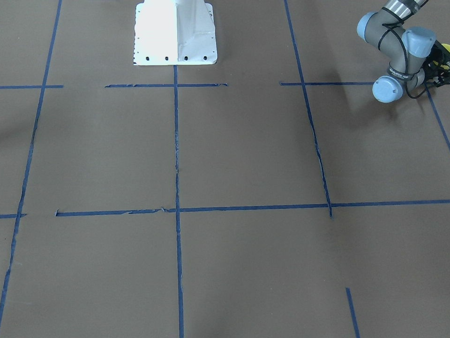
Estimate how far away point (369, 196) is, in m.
0.88
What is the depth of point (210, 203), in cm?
84.6
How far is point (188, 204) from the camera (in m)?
0.84
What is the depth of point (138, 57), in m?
1.02
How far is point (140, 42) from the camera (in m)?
1.04
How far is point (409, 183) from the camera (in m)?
0.90
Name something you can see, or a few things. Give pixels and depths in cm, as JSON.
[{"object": "white mounting column", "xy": [167, 32], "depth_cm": 99.7}]
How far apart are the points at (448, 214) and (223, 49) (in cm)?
80.7
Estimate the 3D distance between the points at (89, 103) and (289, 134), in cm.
59.8
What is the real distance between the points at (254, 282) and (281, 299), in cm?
7.1
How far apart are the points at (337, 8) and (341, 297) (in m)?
0.99
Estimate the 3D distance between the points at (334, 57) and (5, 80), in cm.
104.3
